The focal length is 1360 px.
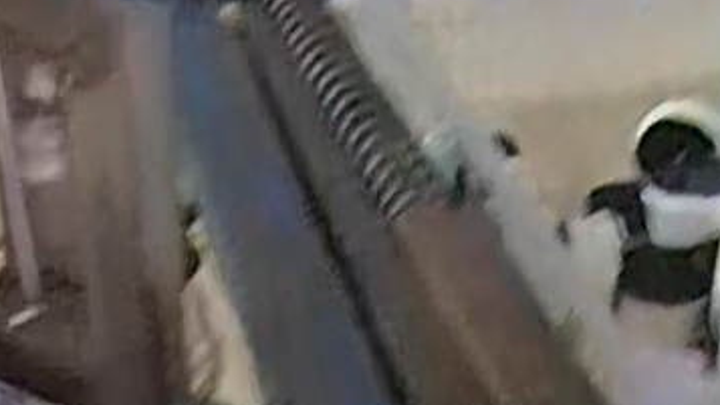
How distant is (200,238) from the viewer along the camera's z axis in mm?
583

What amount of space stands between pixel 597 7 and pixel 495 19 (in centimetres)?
6.5

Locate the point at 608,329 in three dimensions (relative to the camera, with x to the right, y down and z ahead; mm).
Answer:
(115, 59, 627)

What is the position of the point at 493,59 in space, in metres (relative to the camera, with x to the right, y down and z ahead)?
(0.077, -0.082, 0.789)

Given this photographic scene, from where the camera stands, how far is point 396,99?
2.635 feet

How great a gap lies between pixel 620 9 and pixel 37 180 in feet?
1.636

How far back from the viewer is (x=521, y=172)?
635mm

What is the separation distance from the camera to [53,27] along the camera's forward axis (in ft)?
1.040

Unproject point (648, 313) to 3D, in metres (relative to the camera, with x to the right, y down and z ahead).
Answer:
(0.133, 0.051, 0.619)

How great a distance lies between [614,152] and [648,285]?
24.0 cm

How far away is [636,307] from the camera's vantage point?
621mm

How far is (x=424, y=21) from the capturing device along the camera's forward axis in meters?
0.763

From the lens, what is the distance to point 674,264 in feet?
2.035

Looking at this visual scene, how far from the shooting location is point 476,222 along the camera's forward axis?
24.87 inches

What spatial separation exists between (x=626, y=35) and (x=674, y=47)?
3.9cm

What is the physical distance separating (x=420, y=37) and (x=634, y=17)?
0.132 m

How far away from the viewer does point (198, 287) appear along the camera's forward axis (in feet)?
1.974
